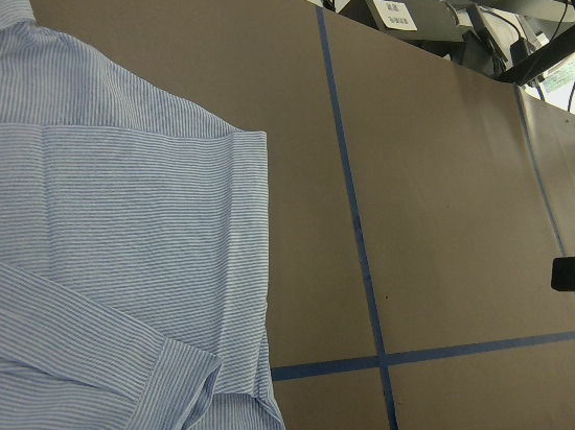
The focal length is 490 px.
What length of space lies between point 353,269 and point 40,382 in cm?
27.0

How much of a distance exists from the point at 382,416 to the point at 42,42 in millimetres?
394

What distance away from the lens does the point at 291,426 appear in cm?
35.6

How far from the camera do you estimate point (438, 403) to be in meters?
0.447

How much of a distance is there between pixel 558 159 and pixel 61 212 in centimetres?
77.4

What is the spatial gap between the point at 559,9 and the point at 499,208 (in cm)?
49.5

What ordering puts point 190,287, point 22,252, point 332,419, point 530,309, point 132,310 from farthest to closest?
1. point 530,309
2. point 332,419
3. point 190,287
4. point 132,310
5. point 22,252

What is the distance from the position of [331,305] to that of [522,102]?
57.5cm

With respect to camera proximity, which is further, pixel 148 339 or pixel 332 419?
pixel 332 419

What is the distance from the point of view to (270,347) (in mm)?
371

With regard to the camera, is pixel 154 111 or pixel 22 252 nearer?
pixel 22 252

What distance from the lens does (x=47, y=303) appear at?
289 millimetres

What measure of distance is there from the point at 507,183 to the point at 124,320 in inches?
21.96

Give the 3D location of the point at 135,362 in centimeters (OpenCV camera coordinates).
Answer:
(-9.4, 9.2, 30.1)

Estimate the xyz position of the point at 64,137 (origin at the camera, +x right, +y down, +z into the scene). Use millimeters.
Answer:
(-151, -53, 336)

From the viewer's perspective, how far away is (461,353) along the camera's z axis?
0.491m

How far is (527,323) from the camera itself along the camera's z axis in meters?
0.578

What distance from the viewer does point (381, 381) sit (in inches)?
16.46

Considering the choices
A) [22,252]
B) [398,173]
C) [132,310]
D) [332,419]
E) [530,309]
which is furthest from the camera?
[530,309]

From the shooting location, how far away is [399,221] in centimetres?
51.0

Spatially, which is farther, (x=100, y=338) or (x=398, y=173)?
(x=398, y=173)

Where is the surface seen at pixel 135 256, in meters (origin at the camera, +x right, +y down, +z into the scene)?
(-0.103, 0.028, 0.331)

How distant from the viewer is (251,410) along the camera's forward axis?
0.338 metres
